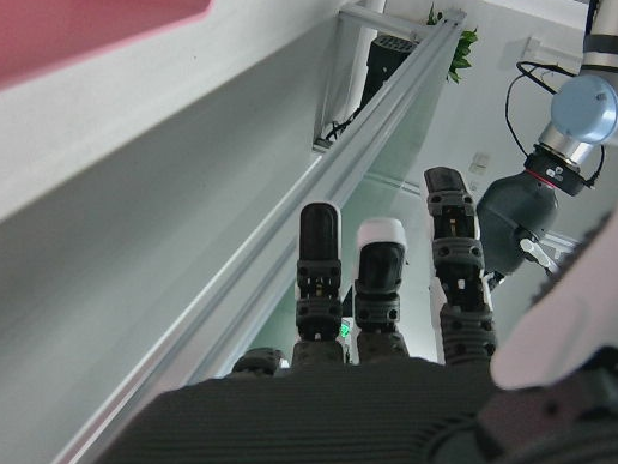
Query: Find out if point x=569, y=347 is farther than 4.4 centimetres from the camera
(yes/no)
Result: yes
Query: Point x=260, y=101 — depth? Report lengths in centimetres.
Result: About 77.7 centimetres from the camera.
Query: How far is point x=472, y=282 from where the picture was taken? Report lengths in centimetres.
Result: About 19.7 centimetres from the camera.
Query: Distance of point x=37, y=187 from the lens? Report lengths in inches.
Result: 16.8 inches from the camera.
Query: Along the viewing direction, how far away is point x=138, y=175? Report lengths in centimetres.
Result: Point x=138, y=175 sits about 55.6 centimetres away.
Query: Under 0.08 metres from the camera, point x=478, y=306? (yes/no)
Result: no
